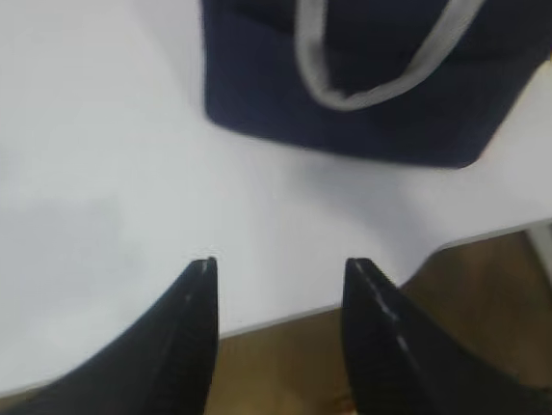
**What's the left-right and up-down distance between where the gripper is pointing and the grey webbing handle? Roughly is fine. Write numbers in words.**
Right: seventy-eight millimetres; up: sixty-six millimetres.

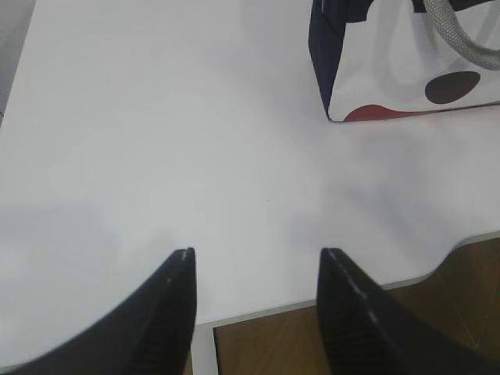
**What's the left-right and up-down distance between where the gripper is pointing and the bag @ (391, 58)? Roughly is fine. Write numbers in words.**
Right: one hundred twenty millimetres; up: fifty millimetres.

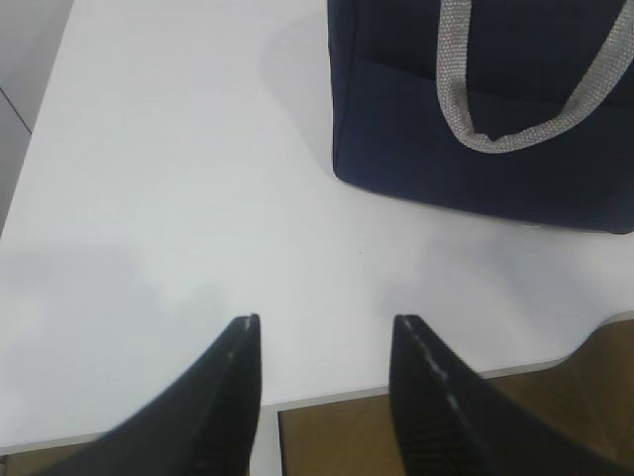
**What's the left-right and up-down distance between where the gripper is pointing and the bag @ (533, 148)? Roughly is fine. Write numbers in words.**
Right: one hundred one millimetres; up: twenty-four millimetres.

